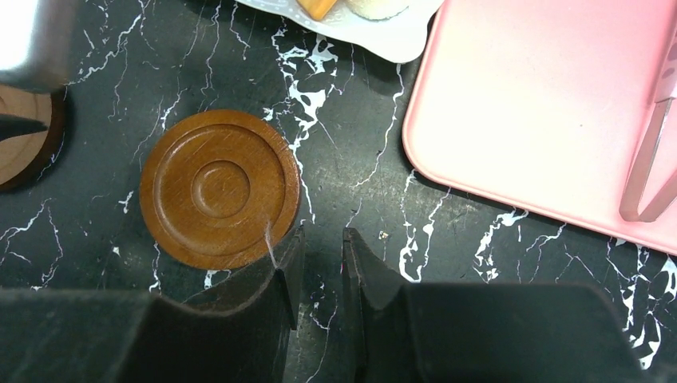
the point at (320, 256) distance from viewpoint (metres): 0.24
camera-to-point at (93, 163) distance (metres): 0.25
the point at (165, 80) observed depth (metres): 0.25
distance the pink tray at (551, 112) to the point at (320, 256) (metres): 0.19
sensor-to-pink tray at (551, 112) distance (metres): 0.25
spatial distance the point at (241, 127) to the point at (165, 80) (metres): 0.07
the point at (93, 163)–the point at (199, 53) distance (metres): 0.11
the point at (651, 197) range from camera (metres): 0.24
